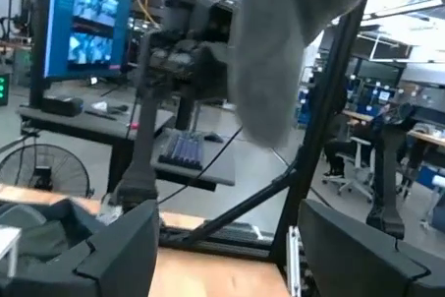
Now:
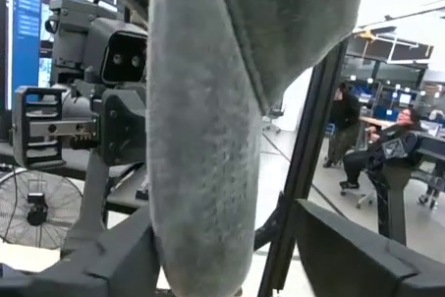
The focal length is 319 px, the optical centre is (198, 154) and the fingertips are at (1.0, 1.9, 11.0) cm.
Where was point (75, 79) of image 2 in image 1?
[178, 40]
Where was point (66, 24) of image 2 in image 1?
[179, 0]
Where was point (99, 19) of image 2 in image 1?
out of view
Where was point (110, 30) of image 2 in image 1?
[209, 3]
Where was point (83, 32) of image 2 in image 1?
[188, 6]
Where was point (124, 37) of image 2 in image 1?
[218, 9]
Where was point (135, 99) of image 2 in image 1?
[221, 51]
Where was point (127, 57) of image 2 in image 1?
[219, 25]
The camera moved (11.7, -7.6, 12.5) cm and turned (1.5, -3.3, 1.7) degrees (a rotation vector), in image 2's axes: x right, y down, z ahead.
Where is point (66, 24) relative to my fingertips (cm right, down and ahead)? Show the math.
Same point in image 1: (179, 0)
Lens distortion: small
With the camera's turn undone = (179, 0) rotated by (-1.5, 3.3, -1.7) degrees = (193, 11)
Disparity in x = 193 - 66 = 127 px
Pixels from centre = 193 - 198 = -5 px
Depth = (focal length · move right - pixels from centre · move ahead) / disparity = (319 · 11.7 - (-5) · 12.5) / 127 = (3732.3 - (-62.5)) / 127 = 3794.8 / 127 = 29.9 cm
Right of the camera ≈ -12.4 cm
Down from the camera ≈ -12.3 cm
Offset = (right, down, depth) - fingertips = (-12.4, -12.3, 29.9) - (1.0, 1.9, 11.0) = (-13.4, -14.2, 18.9) cm
Would closing now pinch that exact spot? no
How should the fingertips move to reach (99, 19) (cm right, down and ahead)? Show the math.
Same point in image 1: out of view, so can't triangulate
Estimated depth ≈ 28.6 cm
Right of the camera = (x - centre x) · depth / focal length = (99 - 198) · 28.6 / 319 = -8.9 cm
Down from the camera = (y - centre y) · depth / focal length = (19 - 154) · 28.6 / 319 = -12.1 cm
Offset = (right, down, depth) - fingertips = (-8.9, -12.1, 28.6) - (1.0, 1.9, 11.0) = (-9.9, -14.0, 17.6) cm
Would closing now pinch that exact spot? no
